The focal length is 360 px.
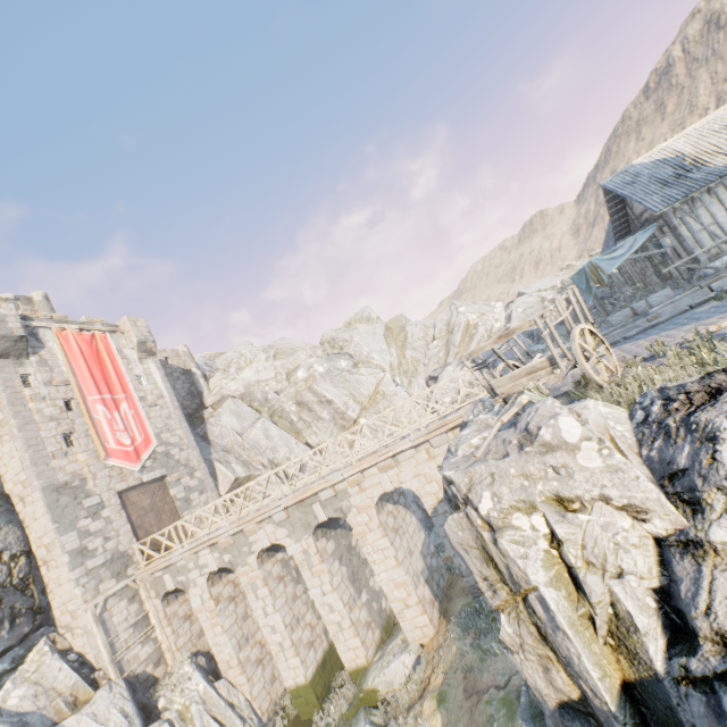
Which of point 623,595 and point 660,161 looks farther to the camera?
point 660,161

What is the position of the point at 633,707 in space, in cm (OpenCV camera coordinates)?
(235, 299, 316)

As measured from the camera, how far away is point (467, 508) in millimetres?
4652

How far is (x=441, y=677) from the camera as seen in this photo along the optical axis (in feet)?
36.7

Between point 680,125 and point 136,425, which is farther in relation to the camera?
point 680,125

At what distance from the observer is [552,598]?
3.44 meters

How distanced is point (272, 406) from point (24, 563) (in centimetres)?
1892

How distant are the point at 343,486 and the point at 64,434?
14403 millimetres

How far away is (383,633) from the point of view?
15555 mm

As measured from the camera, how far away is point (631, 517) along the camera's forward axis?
321cm

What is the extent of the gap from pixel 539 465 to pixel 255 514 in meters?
13.8

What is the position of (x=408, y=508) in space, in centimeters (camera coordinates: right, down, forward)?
(208, 670, 1681)

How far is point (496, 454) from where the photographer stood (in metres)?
4.65

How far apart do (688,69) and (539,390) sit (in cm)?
11248

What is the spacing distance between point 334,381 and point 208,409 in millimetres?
10864

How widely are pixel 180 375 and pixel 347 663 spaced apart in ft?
80.2

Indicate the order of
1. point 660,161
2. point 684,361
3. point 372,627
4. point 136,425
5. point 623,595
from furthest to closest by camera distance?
point 136,425, point 660,161, point 372,627, point 684,361, point 623,595

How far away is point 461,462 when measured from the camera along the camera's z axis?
17.5 ft

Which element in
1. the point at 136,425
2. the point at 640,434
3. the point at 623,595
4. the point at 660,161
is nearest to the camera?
the point at 623,595

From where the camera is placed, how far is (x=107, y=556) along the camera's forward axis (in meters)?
16.8

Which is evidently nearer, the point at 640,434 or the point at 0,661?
the point at 640,434

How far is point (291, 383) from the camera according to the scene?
112 ft

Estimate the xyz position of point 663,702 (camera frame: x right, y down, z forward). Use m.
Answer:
(2.33, 2.63, 2.82)
